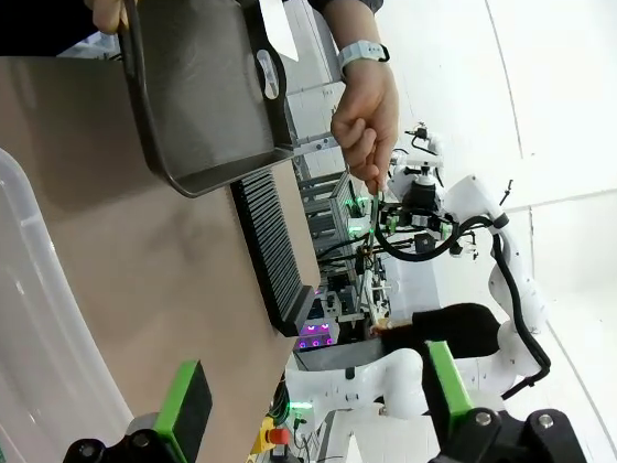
The picture puts the spot at pixel (423,7) at a depth of 3.61 m.
In this image, the depth of the spot at pixel (358,269) is roughly 2.68 m.
The camera's distance to the spot at pixel (453,141) comes out to 4.01 m.
The spot at pixel (355,216) appears at a camera distance of 2.75 m.
